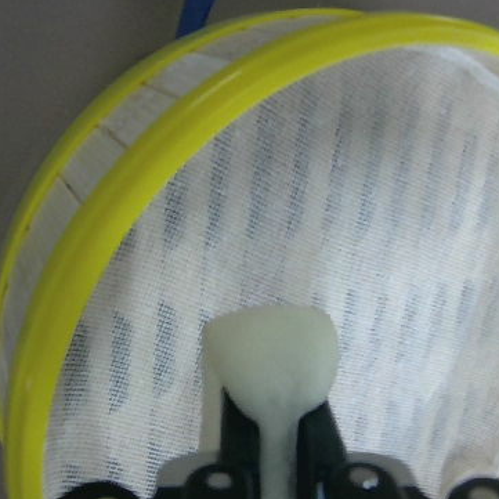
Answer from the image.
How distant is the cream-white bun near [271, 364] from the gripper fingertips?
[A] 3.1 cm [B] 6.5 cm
A
